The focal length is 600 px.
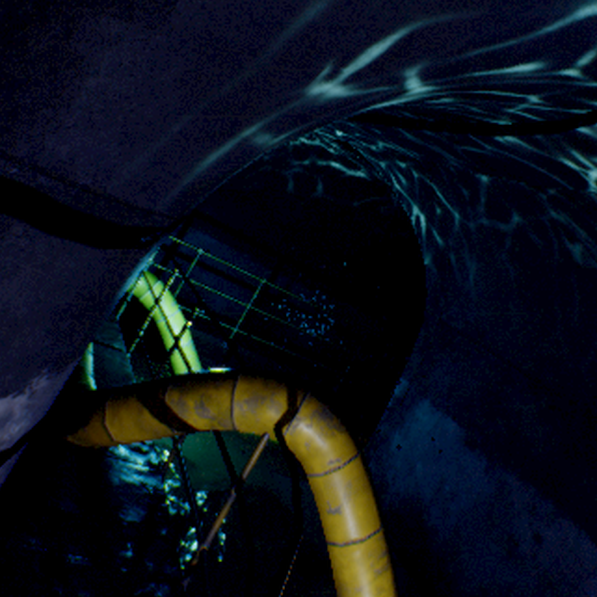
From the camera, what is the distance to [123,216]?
8.27 feet

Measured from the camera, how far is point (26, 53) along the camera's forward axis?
5.96ft

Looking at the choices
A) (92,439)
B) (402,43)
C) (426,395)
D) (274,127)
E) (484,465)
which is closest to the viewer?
(402,43)

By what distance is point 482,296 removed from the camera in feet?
23.4

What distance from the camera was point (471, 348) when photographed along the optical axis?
7308mm

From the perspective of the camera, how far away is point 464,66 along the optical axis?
2.51 meters

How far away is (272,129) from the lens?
2.67m

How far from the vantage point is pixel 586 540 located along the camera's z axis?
5301 millimetres

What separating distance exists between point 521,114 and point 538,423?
146 inches

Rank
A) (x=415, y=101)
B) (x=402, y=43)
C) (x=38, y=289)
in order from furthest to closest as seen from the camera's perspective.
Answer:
(x=415, y=101)
(x=38, y=289)
(x=402, y=43)

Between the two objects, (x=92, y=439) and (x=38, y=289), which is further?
(x=92, y=439)

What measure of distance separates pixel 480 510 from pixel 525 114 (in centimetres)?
450

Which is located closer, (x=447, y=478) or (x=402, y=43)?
(x=402, y=43)

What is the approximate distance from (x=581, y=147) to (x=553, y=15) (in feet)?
5.33

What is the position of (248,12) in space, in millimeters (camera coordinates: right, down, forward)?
(-166, -949, 1861)

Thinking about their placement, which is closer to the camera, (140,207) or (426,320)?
(140,207)

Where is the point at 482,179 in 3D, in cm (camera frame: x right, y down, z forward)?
(194, -126, 596)

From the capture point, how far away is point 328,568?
717 centimetres

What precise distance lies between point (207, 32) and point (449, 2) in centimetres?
86

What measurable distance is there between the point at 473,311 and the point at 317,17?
5886 millimetres

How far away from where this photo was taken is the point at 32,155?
6.75 feet

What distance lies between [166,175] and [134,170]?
0.17 m

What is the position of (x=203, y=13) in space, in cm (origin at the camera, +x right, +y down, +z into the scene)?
(-31, -92, 183)
